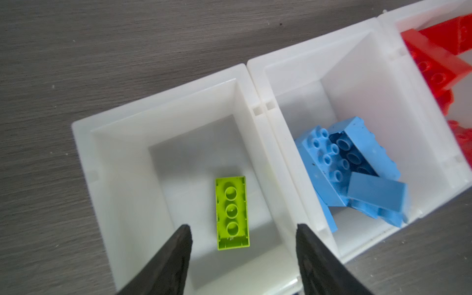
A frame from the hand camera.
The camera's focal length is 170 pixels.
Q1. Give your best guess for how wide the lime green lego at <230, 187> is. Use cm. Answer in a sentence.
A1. The width across the lime green lego at <230, 187> works out to 3.1 centimeters.

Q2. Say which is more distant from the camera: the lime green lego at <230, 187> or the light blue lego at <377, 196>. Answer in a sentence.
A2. Depth comparison of the lime green lego at <230, 187> and the light blue lego at <377, 196>: the farther is the lime green lego.

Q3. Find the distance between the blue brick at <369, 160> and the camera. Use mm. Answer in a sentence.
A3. The depth of the blue brick at <369, 160> is 144 millimeters.

